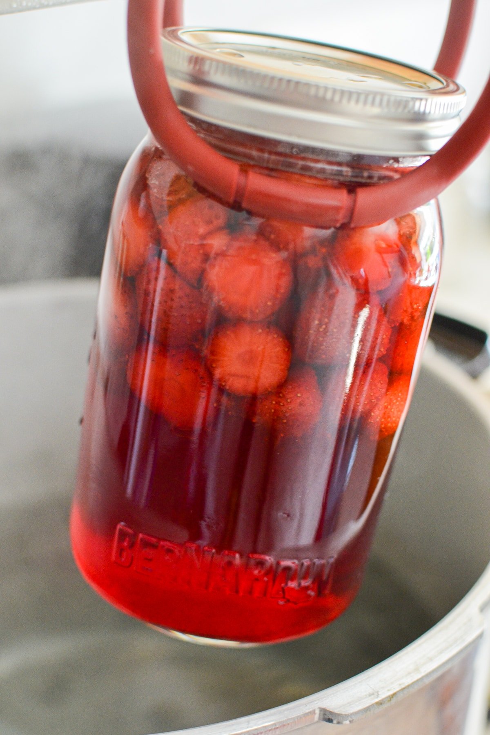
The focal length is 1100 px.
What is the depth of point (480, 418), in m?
0.47
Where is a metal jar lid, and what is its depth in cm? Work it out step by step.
Location: (309, 92)
Edges: (166, 63), (459, 121)
Size in the image = √((459 − 166)² + (121 − 63)²) = 299 px
Physical size ≈ 8.9 cm
Depth = focal length × physical size / size in the image = 1100 × 8.9 / 299 = 32.7 cm
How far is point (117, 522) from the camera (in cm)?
38.2
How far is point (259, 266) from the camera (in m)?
0.34
